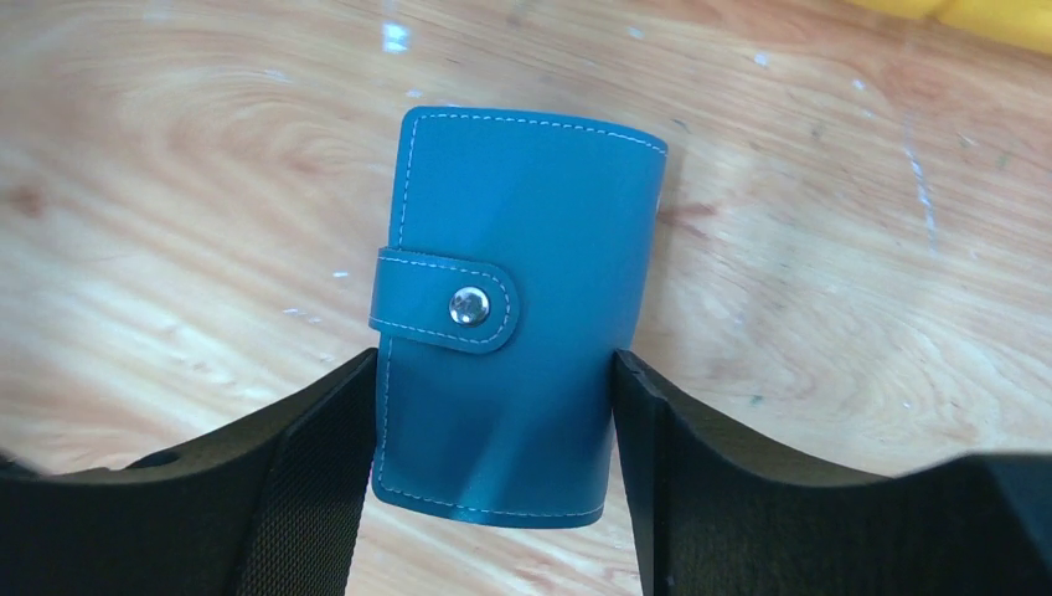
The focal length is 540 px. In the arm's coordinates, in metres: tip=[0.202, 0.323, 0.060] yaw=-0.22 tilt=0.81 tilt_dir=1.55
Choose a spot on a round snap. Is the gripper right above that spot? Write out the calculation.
Round snap: at (469, 304)
Going straight down, the gripper lands at: (499, 364)
Error right in the image ≈ -0.002 m
Error up in the image ≈ 0.019 m
Image right, in the arm's axes = (cos(yaw), sin(yaw)) = (cos(-0.22), sin(-0.22)) = (0.976, -0.218)
Image up, in the arm's axes = (-sin(yaw), cos(yaw)) = (0.218, 0.976)
Move = error right × image right + error up × image up = -0.002 × (0.976, -0.218) + 0.019 × (0.218, 0.976) = (0.002, 0.019) m
New position = tip + move = (0.202, 0.323) + (0.002, 0.019) = (0.204, 0.342) m
Length of the move = √(0.002² + 0.019²) = 0.019 m
Lined up (within 0.02 m)? 0.019 < 0.02, so yes
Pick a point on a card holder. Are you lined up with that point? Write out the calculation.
Card holder: at (512, 257)
Going straight down, the gripper lands at: (499, 364)
Error right in the image ≈ 0.007 m
Error up in the image ≈ 0.030 m
Image right, in the arm's axes = (cos(yaw), sin(yaw)) = (cos(-0.22), sin(-0.22)) = (0.976, -0.218)
Image up, in the arm's axes = (-sin(yaw), cos(yaw)) = (0.218, 0.976)
Move = error right × image right + error up × image up = 0.007 × (0.976, -0.218) + 0.030 × (0.218, 0.976) = (0.013, 0.028) m
New position = tip + move = (0.202, 0.323) + (0.013, 0.028) = (0.215, 0.351) m
Length of the move = √(0.013² + 0.028²) = 0.031 m
Lined up (within 0.02 m)? 0.031 ≥ 0.02, so no
